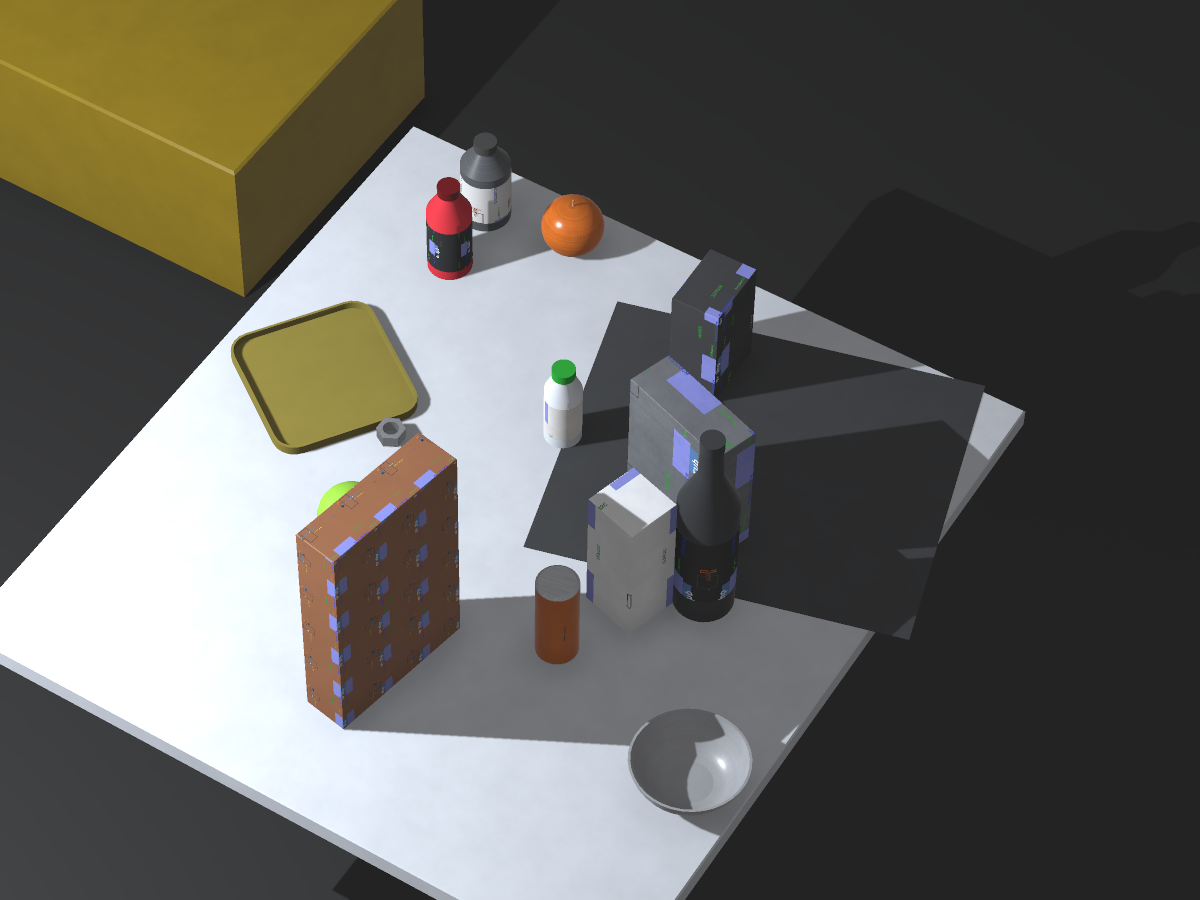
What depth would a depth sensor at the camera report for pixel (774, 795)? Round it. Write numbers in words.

Seventeen feet

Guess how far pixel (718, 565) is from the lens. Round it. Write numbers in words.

Fifteen feet

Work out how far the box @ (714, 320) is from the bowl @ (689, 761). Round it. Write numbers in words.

Two feet

